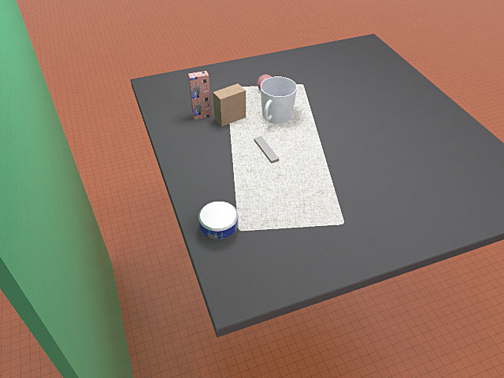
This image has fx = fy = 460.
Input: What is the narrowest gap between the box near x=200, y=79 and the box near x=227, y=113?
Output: 16 millimetres
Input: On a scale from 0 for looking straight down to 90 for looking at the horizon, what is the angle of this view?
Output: 45°
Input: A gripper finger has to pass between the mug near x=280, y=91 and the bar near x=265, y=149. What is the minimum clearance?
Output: 47 millimetres
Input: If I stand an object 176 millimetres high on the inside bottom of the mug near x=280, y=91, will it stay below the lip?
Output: No
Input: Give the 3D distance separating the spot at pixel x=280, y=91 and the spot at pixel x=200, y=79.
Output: 237 millimetres
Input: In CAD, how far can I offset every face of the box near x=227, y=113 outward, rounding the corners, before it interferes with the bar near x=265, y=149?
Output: 97 millimetres
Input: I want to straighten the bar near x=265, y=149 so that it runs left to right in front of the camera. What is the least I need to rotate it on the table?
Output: 65°
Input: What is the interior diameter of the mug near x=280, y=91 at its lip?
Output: 95 millimetres
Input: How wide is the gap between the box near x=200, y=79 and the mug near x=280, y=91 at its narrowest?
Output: 136 millimetres
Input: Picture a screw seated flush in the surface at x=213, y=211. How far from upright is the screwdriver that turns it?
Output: 0°
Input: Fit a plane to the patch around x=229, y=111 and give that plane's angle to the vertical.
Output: 0°
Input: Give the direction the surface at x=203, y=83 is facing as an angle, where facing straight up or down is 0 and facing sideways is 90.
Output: 90°
